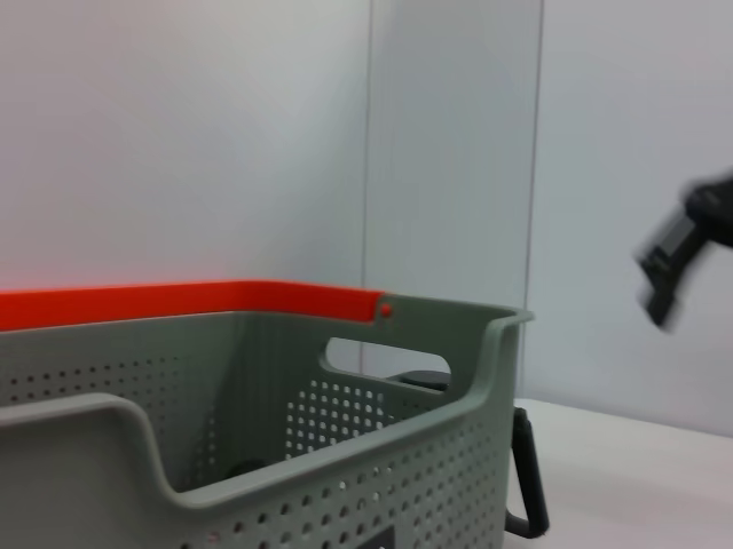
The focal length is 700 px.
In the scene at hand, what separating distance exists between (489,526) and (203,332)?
249 mm

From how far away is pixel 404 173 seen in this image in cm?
73.6

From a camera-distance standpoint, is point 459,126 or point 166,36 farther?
point 459,126

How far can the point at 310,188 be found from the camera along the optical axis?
62.5 cm

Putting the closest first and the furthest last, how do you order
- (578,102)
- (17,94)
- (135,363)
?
(17,94) → (135,363) → (578,102)

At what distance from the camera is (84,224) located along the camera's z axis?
46.1 cm

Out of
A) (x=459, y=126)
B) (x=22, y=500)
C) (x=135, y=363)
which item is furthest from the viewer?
(x=459, y=126)

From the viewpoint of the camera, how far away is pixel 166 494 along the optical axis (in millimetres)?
203

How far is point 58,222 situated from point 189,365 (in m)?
0.134

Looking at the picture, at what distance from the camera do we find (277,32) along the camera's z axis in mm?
581

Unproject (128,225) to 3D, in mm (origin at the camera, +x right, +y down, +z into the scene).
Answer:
(-160, -37, 486)

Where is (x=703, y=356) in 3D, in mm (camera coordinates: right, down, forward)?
(416, 94, 852)

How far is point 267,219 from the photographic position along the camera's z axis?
0.587 metres

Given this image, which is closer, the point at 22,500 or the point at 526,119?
the point at 22,500

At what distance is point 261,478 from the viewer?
23.0 centimetres

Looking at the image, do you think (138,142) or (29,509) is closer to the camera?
(29,509)

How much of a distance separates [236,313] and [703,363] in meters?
0.607

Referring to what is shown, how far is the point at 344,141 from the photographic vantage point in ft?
2.154

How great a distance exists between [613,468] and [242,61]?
53.3cm

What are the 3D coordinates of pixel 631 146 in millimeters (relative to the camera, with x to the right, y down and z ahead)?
(343, -167, 888)

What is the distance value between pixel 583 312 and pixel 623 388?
109 millimetres

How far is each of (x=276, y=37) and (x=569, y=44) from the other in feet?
1.647

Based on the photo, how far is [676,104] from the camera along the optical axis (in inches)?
33.61
